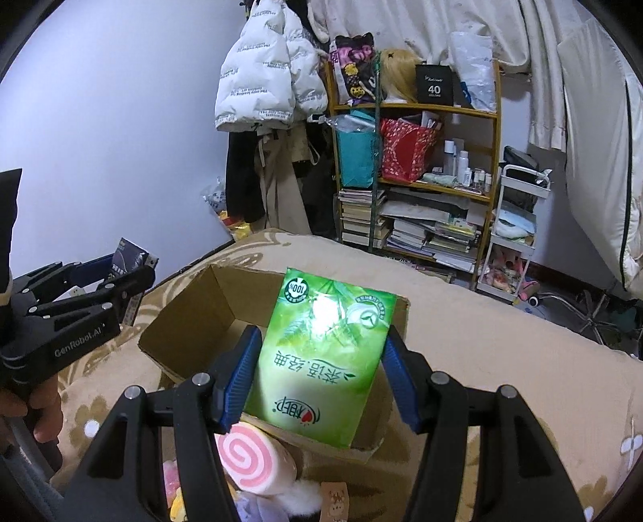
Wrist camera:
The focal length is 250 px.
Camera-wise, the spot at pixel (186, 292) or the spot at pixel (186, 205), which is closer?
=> the spot at pixel (186, 292)
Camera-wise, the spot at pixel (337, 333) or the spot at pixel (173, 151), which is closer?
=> the spot at pixel (337, 333)
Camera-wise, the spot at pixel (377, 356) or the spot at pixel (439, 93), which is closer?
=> the spot at pixel (377, 356)
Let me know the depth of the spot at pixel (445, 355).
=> 0.286 m
